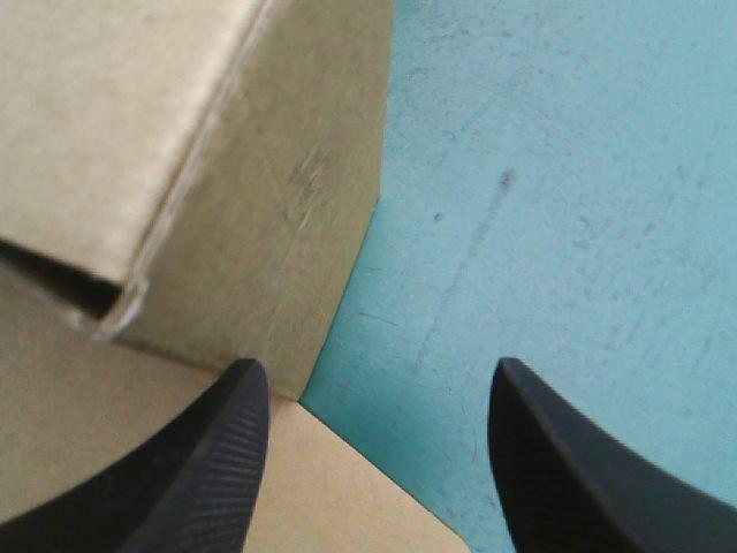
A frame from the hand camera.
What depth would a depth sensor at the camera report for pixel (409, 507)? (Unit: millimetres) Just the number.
235
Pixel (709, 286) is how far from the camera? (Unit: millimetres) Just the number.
260
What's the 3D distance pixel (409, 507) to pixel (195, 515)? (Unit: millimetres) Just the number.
176
